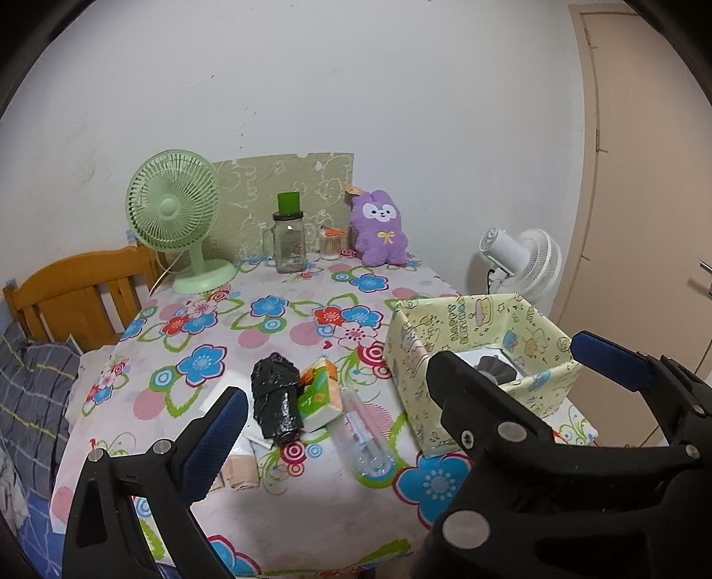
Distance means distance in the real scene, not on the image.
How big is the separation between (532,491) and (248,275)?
0.67 m

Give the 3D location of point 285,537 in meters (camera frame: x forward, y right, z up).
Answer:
(0.169, -0.063, -0.194)

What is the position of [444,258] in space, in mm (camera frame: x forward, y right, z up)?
(906, 297, 181)

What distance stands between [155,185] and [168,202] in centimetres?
5.0

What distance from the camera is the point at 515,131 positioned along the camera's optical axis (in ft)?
2.33

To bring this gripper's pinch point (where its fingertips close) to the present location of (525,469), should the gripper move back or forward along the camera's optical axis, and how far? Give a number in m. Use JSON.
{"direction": "back", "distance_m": 0.089}

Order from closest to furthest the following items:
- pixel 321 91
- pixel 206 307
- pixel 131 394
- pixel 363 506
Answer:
pixel 363 506
pixel 131 394
pixel 206 307
pixel 321 91

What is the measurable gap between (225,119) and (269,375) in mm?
662

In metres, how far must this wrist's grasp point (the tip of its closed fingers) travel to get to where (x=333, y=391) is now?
0.15

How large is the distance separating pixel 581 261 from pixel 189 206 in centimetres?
143.9

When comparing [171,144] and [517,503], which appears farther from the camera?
[171,144]

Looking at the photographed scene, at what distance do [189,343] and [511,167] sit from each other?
108.5 cm

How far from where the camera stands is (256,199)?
655 millimetres

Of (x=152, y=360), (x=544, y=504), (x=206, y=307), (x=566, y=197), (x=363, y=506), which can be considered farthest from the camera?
(x=566, y=197)

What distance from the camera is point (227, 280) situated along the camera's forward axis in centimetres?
59.6

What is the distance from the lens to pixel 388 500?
0.21 metres

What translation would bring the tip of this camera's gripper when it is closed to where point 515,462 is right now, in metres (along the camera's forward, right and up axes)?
(-0.087, 0.033, 0.003)

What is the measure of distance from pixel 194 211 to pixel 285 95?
39.5 centimetres

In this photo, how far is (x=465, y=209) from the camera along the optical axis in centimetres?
82.8

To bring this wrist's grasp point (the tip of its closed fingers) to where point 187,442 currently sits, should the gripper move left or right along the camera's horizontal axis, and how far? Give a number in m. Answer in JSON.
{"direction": "left", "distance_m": 0.056}

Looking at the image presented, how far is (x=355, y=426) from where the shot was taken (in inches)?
10.21

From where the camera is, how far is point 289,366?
0.30m

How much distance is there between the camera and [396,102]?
0.60 metres

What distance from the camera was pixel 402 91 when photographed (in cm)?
58.6

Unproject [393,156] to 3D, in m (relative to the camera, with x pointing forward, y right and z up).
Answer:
(0.691, 0.099, 0.440)

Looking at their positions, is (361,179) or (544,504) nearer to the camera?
(544,504)

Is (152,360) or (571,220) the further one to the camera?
(571,220)
